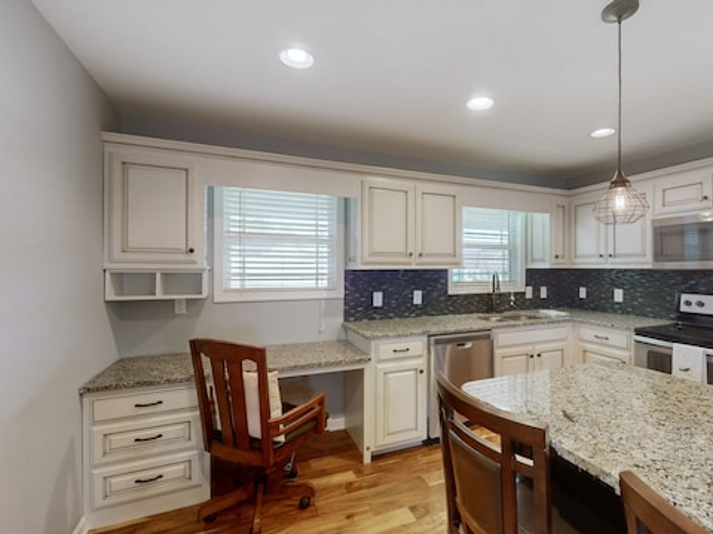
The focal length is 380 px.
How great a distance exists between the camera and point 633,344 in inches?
107

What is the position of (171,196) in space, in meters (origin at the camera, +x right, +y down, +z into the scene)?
(-1.11, -0.43, 2.46)

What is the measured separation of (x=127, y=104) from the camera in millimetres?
2526

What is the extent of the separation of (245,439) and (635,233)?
10.9 ft

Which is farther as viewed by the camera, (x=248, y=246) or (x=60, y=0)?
(x=248, y=246)

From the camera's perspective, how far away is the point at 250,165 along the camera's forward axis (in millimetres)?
2628

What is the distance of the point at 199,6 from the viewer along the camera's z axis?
5.06ft

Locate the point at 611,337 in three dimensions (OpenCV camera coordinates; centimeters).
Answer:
(213, 59, 294)

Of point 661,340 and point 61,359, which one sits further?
point 661,340

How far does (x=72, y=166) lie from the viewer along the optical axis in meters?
1.95

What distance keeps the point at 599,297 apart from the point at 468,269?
1428 millimetres

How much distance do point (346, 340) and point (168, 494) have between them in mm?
1483

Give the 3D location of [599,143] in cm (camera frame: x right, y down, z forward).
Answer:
(196, -100, 285)

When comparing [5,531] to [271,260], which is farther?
[271,260]

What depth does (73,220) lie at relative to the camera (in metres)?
1.97

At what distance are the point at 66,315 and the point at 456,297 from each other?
2.82 m

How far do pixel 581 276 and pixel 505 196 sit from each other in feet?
4.63

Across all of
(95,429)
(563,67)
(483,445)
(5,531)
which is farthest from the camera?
(95,429)

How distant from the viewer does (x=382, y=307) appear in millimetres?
3285

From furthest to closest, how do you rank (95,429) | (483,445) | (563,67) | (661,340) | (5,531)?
1. (661,340)
2. (95,429)
3. (563,67)
4. (5,531)
5. (483,445)

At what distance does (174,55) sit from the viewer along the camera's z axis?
191cm

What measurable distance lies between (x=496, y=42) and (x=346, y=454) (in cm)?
273

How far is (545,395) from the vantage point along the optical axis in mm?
1416
